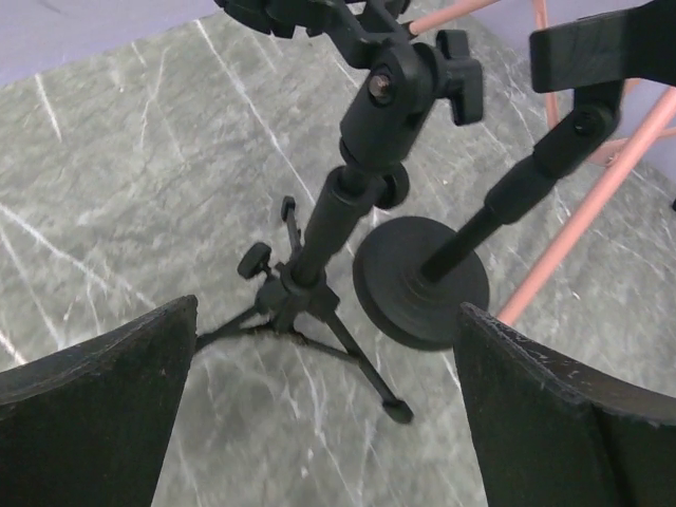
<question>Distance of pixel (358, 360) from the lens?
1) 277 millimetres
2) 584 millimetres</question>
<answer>1</answer>
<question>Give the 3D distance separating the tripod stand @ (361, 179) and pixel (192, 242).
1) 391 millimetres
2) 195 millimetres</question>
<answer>2</answer>
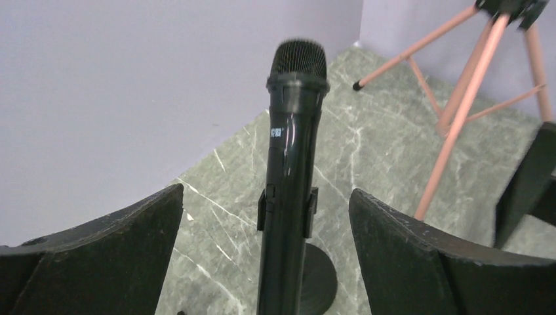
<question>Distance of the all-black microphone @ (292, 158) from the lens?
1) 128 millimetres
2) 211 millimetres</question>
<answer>2</answer>
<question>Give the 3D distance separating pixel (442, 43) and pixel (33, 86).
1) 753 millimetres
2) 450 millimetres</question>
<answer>1</answer>
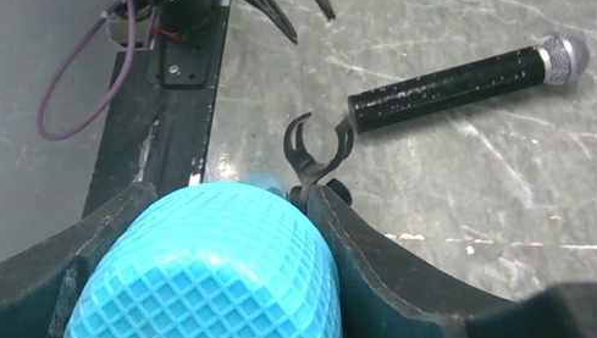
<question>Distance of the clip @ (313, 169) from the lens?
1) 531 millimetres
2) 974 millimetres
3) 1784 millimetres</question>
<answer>1</answer>
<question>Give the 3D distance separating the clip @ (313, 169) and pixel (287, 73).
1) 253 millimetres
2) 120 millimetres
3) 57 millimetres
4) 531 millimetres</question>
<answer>2</answer>
